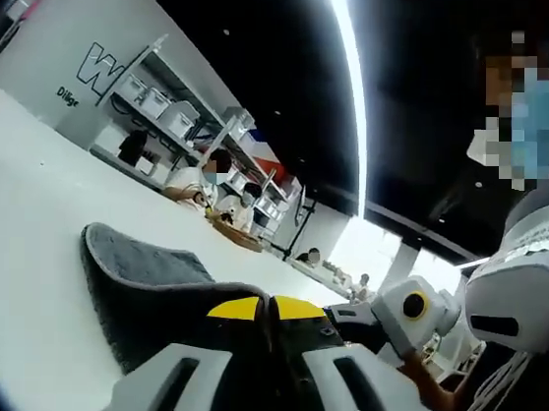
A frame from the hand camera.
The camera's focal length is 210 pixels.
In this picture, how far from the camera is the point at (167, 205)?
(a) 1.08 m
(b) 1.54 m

a

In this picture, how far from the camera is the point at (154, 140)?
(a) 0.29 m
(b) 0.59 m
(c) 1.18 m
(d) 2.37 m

d

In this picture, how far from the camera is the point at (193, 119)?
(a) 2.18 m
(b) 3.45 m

a

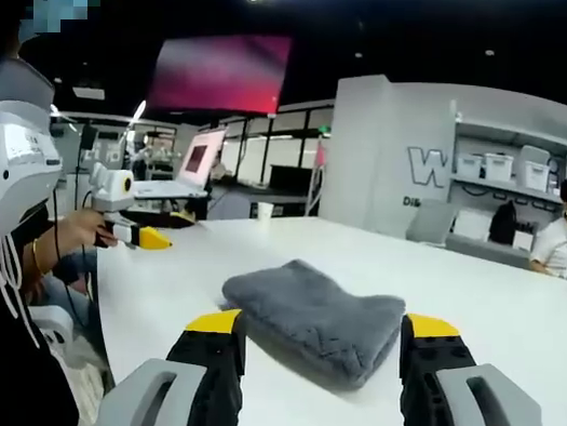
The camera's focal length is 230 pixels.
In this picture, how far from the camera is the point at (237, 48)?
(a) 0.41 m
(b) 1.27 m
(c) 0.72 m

c

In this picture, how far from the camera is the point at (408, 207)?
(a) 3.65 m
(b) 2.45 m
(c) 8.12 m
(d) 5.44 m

b

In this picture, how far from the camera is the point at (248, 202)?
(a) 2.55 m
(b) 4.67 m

a

